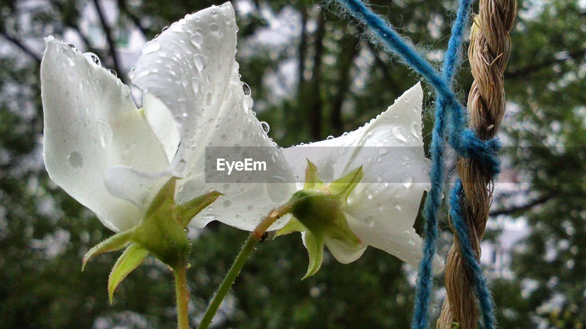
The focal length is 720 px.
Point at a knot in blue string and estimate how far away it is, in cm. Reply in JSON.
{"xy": [477, 150], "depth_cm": 12.8}
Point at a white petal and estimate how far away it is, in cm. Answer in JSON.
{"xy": [92, 132], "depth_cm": 12.5}
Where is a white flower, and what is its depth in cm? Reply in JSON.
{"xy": [380, 179], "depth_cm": 13.1}
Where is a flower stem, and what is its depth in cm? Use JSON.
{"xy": [241, 263], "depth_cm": 12.3}
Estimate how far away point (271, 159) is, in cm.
12.5
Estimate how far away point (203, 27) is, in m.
0.123
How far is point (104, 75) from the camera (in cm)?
12.7
